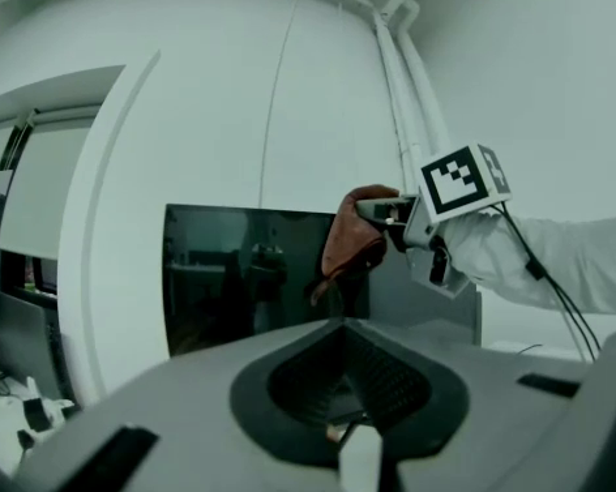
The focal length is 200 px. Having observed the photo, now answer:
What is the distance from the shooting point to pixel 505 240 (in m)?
0.131

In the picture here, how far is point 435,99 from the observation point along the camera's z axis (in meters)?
0.695

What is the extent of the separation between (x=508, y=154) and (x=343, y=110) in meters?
0.759

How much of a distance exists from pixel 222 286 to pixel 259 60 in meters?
0.816

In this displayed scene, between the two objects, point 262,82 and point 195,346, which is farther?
point 262,82

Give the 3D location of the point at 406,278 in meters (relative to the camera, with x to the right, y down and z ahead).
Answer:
(0.173, 0.062, 0.324)

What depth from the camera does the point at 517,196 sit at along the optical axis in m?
0.523

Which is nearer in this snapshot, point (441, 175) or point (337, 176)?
point (441, 175)

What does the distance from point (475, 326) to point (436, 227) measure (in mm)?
405

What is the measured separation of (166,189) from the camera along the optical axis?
0.468 meters

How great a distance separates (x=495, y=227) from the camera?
0.139 metres

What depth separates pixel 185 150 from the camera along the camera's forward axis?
0.488m

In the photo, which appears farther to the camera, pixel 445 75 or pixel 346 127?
pixel 445 75

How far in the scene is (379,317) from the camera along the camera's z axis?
0.306 m

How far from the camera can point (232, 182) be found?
20.29 inches

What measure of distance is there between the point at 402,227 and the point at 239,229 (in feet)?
0.712

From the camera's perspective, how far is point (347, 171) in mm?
612

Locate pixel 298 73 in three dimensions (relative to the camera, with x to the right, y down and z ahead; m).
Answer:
(-0.065, -0.662, 0.608)

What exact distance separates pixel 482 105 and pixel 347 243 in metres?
1.102

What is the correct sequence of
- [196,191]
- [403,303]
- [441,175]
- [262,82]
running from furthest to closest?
[262,82], [196,191], [403,303], [441,175]

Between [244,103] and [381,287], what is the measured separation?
665 mm

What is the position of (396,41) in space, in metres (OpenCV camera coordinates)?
(0.553, -1.430, 0.855)

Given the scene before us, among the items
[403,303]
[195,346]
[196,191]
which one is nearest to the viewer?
[195,346]
